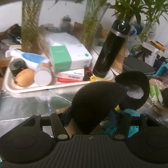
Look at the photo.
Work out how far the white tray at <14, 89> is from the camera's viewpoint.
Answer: approx. 23.7 centimeters
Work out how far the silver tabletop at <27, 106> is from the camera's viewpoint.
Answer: approx. 23.1 centimeters
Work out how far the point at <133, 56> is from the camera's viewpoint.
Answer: approx. 56.8 centimeters
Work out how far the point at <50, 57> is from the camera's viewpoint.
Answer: approx. 28.9 centimeters
